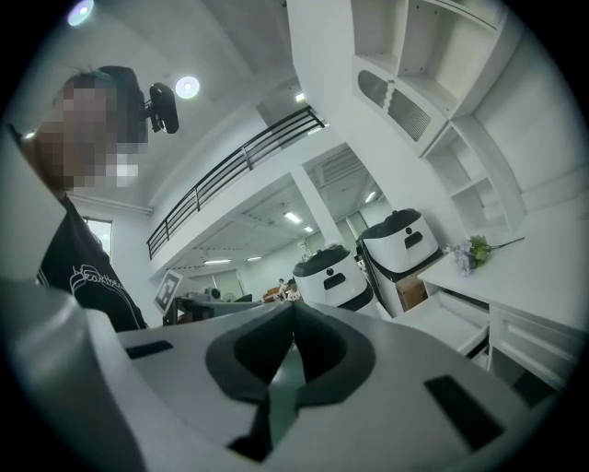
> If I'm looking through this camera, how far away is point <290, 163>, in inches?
79.1in
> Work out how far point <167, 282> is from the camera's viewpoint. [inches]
6.6in
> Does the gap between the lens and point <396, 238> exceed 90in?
no
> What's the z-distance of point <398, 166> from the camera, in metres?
1.046m
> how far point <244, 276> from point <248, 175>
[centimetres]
485.0cm
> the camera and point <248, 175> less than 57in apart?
no
